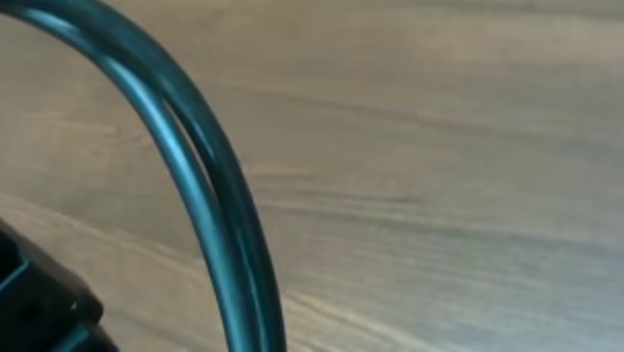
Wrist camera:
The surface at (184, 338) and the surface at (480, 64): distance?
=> Around 0.396 meters.
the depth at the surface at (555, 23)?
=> Around 0.695 meters.
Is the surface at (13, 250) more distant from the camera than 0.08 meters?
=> Yes.
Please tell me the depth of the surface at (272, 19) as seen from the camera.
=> Around 0.825 meters.
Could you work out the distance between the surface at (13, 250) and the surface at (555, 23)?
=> Around 0.646 meters.
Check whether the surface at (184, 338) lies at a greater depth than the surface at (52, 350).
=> Yes.
